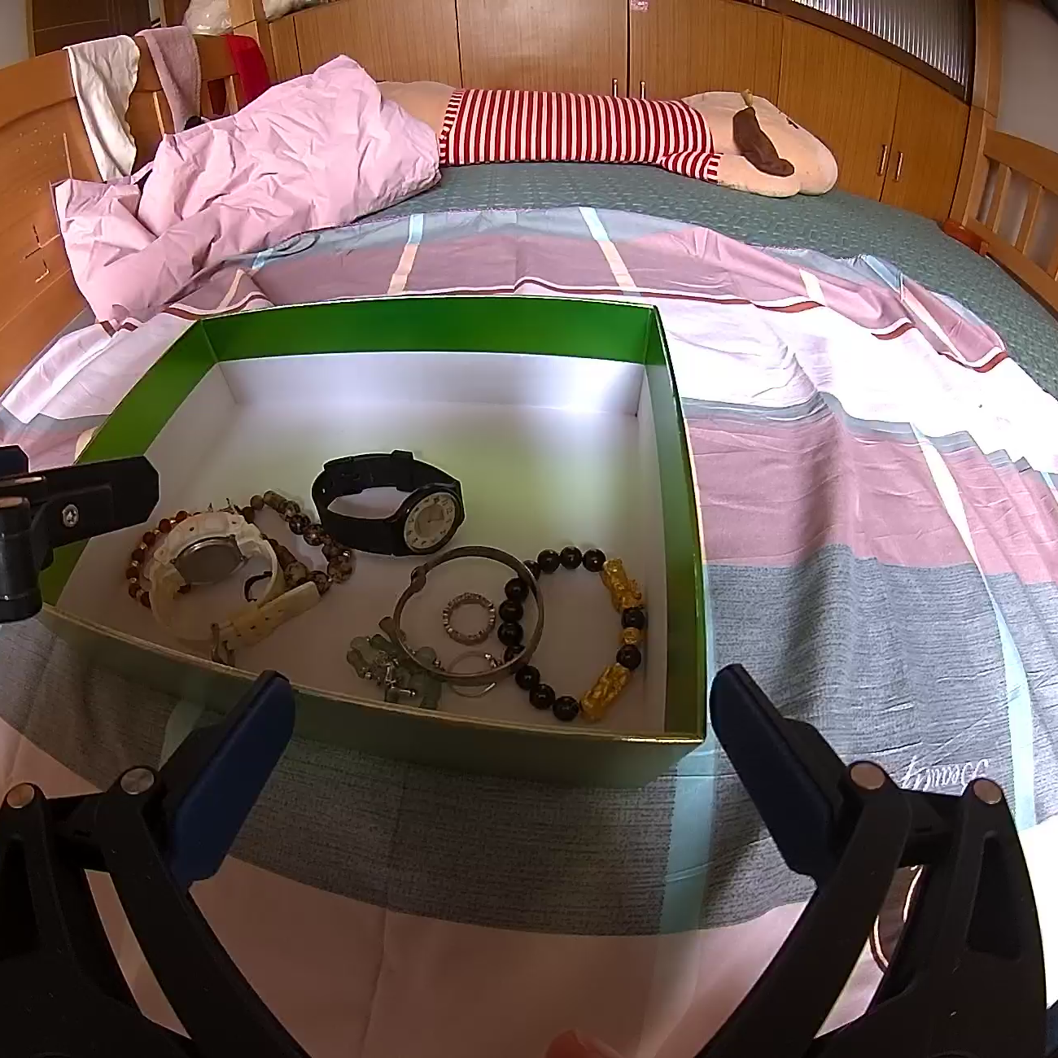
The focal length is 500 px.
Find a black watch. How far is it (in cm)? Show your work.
Pixel: (424, 523)
Edges: (318, 512), (460, 497)
Apparent size = sqrt((460 - 318)^2 + (512 - 497)^2) = 143 px
Real size ≈ 6.4 cm
Distance from the camera = focal length * real size / apparent size = 500 * 6.4 / 143 = 22.4 cm
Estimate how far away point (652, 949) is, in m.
0.120
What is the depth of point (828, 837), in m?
0.052
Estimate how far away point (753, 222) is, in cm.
55.0
